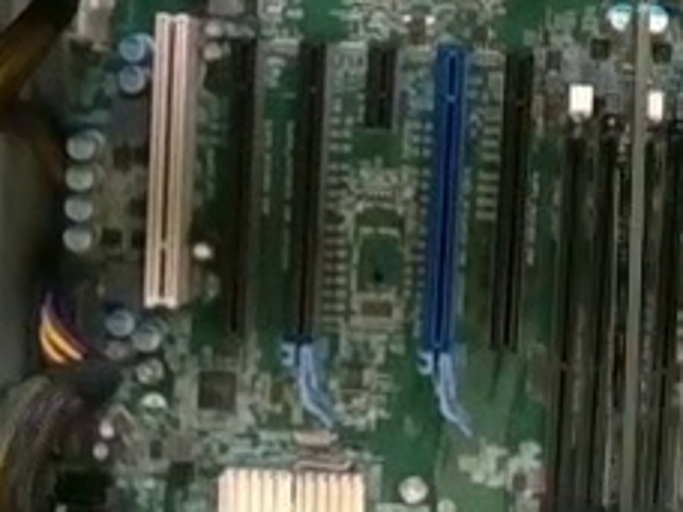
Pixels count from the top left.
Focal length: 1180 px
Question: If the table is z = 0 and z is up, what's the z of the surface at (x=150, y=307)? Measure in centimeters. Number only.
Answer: 0.0

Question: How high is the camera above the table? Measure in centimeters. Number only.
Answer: 36.5

